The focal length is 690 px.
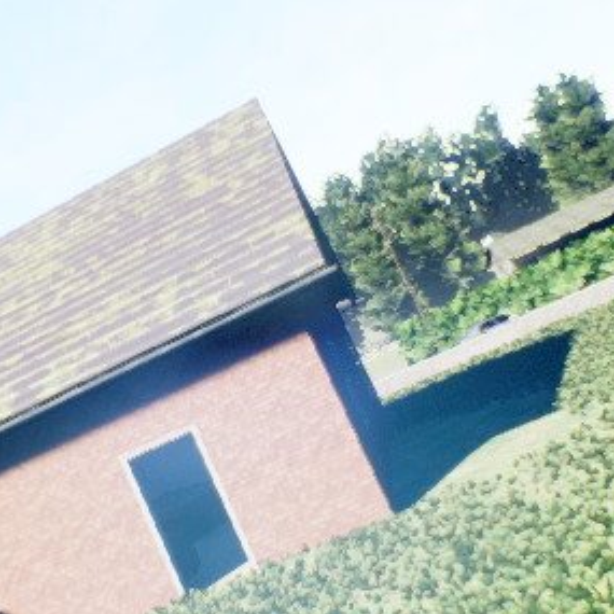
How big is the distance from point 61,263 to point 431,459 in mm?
7637

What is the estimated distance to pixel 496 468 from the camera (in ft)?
30.3

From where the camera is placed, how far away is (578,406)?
10643mm

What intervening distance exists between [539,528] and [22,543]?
733cm

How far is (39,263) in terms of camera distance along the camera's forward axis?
13.3 m

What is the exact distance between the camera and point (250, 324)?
31.1ft

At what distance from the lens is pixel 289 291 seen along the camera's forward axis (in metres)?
9.01

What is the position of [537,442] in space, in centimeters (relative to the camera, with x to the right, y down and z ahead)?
(307, 186, 965)

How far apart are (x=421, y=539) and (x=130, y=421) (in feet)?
14.6

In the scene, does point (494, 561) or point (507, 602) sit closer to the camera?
point (507, 602)

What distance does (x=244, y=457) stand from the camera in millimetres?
9442

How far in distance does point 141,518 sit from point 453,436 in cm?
582

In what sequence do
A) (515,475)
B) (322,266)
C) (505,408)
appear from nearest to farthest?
(515,475) → (322,266) → (505,408)

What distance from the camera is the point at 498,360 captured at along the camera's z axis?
19.8 metres

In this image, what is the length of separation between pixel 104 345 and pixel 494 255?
65927mm

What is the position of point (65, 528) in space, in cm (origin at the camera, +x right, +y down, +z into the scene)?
(-358, 328, 969)

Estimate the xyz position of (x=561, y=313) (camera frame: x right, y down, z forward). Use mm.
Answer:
(12375, 415, 35718)

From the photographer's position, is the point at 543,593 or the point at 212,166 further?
the point at 212,166

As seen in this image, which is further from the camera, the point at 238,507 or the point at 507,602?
the point at 238,507

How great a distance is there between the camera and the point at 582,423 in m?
9.49

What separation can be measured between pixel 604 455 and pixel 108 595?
22.5ft

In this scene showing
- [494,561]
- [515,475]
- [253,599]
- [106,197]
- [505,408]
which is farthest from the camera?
[106,197]

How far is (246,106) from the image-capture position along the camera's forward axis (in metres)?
14.7
